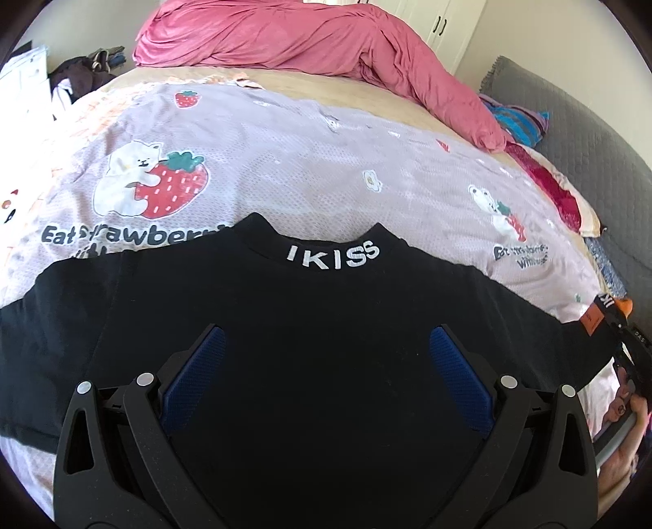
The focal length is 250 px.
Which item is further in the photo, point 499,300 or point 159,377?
point 499,300

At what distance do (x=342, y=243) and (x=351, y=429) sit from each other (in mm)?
168

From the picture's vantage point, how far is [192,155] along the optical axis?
272mm

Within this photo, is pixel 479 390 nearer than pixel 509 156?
Yes

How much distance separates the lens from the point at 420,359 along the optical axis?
18.3cm

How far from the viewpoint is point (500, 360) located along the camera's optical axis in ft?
0.641

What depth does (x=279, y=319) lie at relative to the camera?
0.577 feet

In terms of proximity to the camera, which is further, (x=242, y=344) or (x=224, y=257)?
(x=224, y=257)

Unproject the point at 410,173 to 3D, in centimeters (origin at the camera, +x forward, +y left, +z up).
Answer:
(37.4, -13.8, 13.9)

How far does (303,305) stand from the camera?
18.9 centimetres

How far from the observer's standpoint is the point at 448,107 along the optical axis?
29.30 inches

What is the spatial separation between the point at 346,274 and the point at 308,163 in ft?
0.566

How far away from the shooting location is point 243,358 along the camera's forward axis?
15.1 cm

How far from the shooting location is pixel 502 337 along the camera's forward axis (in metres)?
0.214

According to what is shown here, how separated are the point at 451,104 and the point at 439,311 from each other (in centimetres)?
90.5

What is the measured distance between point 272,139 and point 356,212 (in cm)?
17.1

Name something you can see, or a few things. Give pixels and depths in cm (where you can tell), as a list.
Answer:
- rumpled pink duvet [285,41]
- lilac strawberry-print quilt [306,162]: 31.2 cm

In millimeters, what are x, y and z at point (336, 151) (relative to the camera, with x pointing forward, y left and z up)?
(352, -17, 162)
